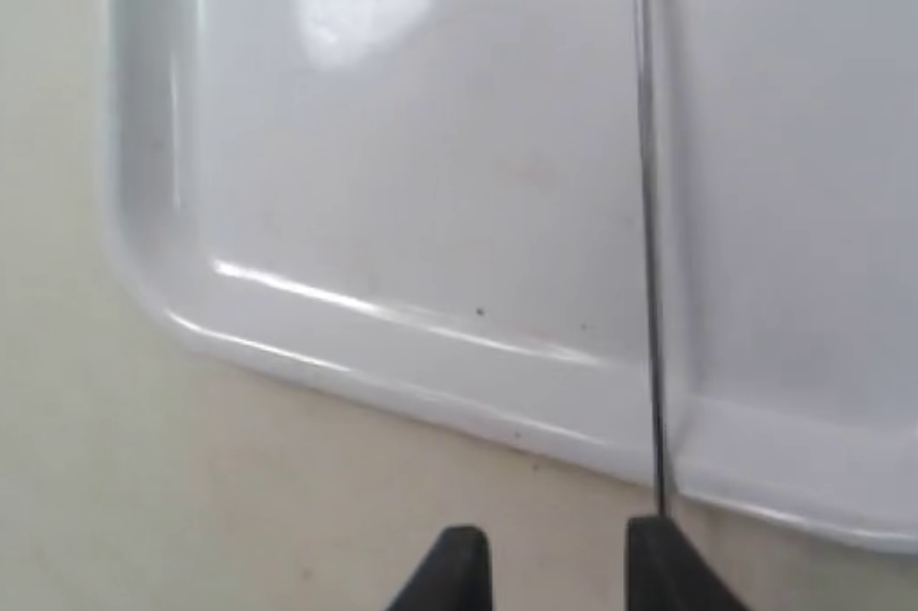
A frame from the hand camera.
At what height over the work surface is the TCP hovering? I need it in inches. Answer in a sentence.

I'd estimate 1.9 inches.

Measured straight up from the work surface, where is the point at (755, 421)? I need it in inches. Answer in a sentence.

Its height is 0.0 inches.

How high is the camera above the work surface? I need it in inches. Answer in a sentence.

It's 5.8 inches up.

